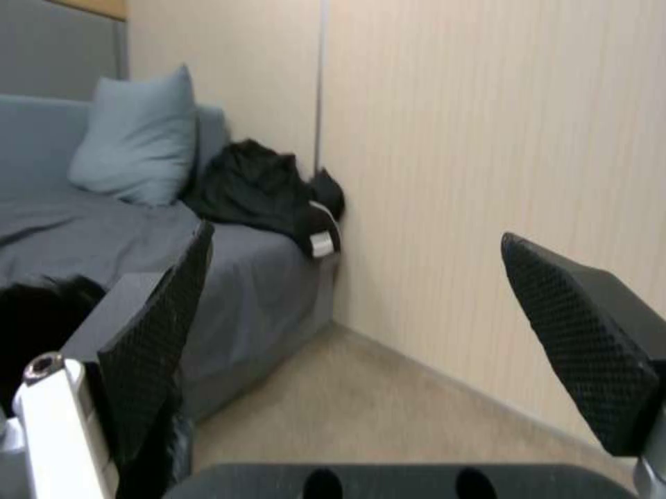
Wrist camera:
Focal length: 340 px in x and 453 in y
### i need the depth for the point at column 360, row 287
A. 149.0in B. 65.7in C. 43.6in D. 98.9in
C.

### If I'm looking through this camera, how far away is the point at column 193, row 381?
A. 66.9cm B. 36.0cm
A.

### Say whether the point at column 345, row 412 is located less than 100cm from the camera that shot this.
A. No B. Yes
B.

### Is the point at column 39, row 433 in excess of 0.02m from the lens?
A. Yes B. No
A.

